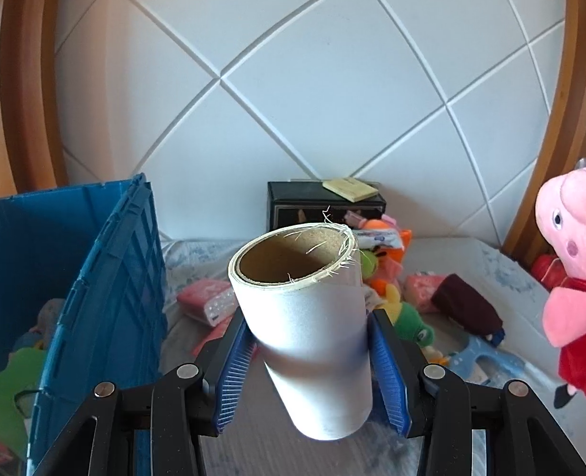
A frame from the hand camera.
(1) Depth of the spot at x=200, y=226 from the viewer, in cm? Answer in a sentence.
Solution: The spot at x=200, y=226 lies at roughly 81.8 cm from the camera.
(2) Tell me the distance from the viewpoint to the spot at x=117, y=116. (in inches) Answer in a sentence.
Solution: In camera coordinates, the spot at x=117, y=116 has a depth of 23.7 in.
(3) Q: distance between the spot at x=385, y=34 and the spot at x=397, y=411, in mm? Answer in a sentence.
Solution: The distance of the spot at x=385, y=34 from the spot at x=397, y=411 is about 772 mm.
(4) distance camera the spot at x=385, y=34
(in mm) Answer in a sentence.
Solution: Seen from the camera, the spot at x=385, y=34 lies at a depth of 571 mm.
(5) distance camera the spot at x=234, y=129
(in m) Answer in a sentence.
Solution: In this image, the depth of the spot at x=234, y=129 is roughly 0.677 m.
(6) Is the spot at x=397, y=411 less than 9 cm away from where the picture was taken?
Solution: Yes
